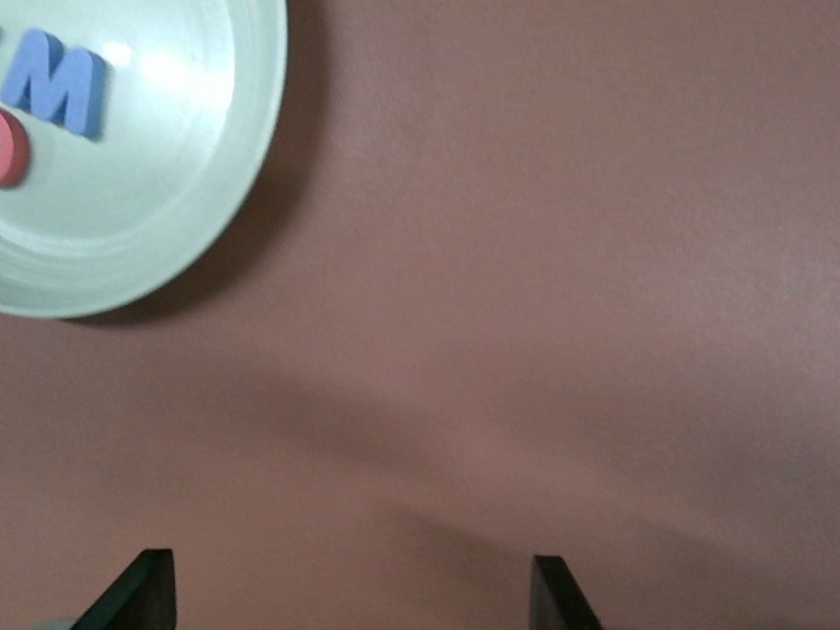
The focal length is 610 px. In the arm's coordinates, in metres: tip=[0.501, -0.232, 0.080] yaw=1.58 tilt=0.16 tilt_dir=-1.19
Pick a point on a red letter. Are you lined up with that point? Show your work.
Red letter: pixel (0, 169)
Where the gripper would land: (397, 476)
Gap right in the image ≈ -0.158 m
Gap up in the image ≈ 0.127 m
Image right, in the arm's axes = (cos(yaw), sin(yaw)) = (cos(1.58), sin(1.58)) = (-0.009, 1.000)
Image up, in the arm's axes = (-sin(yaw), cos(yaw)) = (-1.000, -0.009)
Move = gap right × image right + gap up × image up = -0.158 × (-0.009, 1.000) + 0.127 × (-1.000, -0.009) = (-0.126, -0.159) m
Target = tip + move = (0.501, -0.232) + (-0.126, -0.159) = (0.375, -0.391) m
Length of the move = √((-0.126)² + (-0.159)²) = 0.203 m
Lined up (within 0.02 m)? 0.203 ≥ 0.02, so no
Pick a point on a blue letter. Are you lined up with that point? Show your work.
Blue letter: pixel (55, 83)
Where the gripper would land: (397, 476)
Gap right in the image ≈ -0.130 m
Gap up in the image ≈ 0.158 m
Image right, in the arm's axes = (cos(yaw), sin(yaw)) = (cos(1.58), sin(1.58)) = (-0.009, 1.000)
Image up, in the arm's axes = (-sin(yaw), cos(yaw)) = (-1.000, -0.009)
Move = gap right × image right + gap up × image up = -0.130 × (-0.009, 1.000) + 0.158 × (-1.000, -0.009) = (-0.157, -0.131) m
Target = tip + move = (0.501, -0.232) + (-0.157, -0.131) = (0.344, -0.363) m
Length of the move = √((-0.157)² + (-0.131)²) = 0.204 m
Lined up (within 0.02 m)? 0.204 ≥ 0.02, so no
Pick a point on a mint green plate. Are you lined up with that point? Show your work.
Mint green plate: pixel (114, 211)
Where the gripper would land: (397, 476)
Gap right in the image ≈ -0.112 m
Gap up in the image ≈ 0.109 m
Image right, in the arm's axes = (cos(yaw), sin(yaw)) = (cos(1.58), sin(1.58)) = (-0.009, 1.000)
Image up, in the arm's axes = (-sin(yaw), cos(yaw)) = (-1.000, -0.009)
Move = gap right × image right + gap up × image up = -0.112 × (-0.009, 1.000) + 0.109 × (-1.000, -0.009) = (-0.108, -0.113) m
Target = tip + move = (0.501, -0.232) + (-0.108, -0.113) = (0.393, -0.345) m
Length of the move = √((-0.108)² + (-0.113)²) = 0.156 m
Lined up (within 0.02 m)? 0.156 ≥ 0.02, so no
